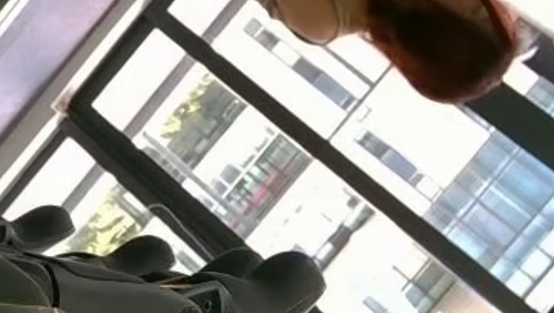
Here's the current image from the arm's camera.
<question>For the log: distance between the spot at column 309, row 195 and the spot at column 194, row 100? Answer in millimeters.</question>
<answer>611 millimeters.</answer>
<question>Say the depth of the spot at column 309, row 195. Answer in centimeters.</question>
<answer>274 centimeters.</answer>
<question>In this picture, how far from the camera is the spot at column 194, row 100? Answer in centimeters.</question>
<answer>279 centimeters.</answer>
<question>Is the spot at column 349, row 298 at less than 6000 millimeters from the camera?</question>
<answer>Yep.</answer>
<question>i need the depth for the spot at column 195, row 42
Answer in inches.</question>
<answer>110 inches.</answer>
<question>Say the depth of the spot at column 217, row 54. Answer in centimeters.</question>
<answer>279 centimeters.</answer>
